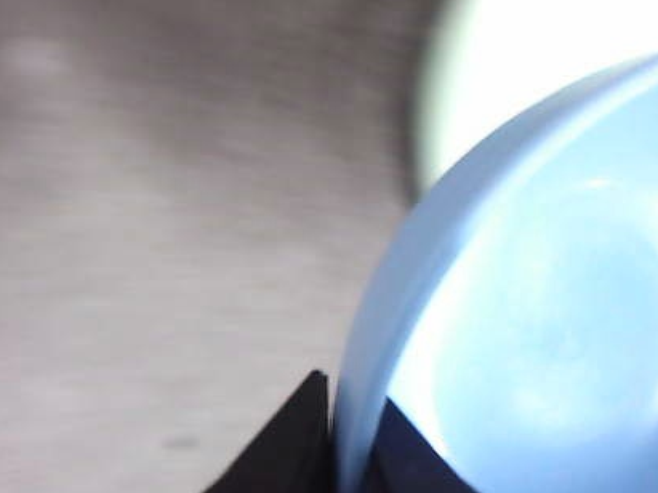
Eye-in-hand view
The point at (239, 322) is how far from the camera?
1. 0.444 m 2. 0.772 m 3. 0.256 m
3
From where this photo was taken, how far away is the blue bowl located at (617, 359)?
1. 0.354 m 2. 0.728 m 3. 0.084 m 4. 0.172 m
4
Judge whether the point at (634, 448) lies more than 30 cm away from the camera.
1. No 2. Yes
1
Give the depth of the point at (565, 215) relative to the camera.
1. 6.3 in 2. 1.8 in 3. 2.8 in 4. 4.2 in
1
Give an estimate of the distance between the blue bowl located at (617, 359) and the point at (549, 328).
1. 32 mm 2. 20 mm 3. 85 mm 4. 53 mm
2
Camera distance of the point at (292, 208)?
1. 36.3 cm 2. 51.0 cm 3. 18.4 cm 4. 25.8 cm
4
